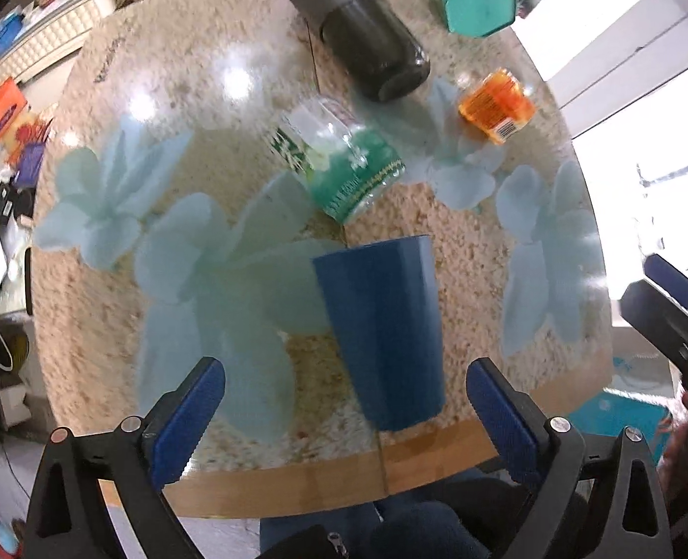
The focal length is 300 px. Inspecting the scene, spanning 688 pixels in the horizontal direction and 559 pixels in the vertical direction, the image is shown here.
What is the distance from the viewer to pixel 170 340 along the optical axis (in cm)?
20.3

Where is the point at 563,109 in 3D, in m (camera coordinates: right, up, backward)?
(0.548, 0.425, -0.515)

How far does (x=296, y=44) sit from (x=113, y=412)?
392mm

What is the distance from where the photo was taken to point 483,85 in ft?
0.648

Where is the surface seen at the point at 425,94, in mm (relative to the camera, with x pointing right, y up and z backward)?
(81, 184, -251)

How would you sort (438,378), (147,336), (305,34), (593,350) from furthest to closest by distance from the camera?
1. (593,350)
2. (305,34)
3. (147,336)
4. (438,378)

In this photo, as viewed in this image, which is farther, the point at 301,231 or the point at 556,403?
the point at 556,403

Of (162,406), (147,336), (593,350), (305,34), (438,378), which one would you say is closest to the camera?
(162,406)

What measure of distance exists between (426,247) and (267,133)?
164 millimetres

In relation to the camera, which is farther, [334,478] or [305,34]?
[305,34]

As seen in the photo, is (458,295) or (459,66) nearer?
(458,295)

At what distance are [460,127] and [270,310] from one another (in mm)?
242

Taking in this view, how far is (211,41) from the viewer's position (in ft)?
0.736

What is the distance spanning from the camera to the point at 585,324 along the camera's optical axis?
0.260 m

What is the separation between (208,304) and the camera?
210mm

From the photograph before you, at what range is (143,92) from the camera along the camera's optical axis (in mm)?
211

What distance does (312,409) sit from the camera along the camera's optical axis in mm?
215

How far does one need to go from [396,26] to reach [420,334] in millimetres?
241

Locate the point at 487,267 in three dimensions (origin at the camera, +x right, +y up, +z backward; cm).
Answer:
(12.6, 1.0, -24.4)

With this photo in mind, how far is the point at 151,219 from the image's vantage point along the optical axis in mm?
207

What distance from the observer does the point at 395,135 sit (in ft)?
0.793

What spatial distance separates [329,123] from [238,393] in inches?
7.89

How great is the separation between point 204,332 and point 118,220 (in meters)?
0.127
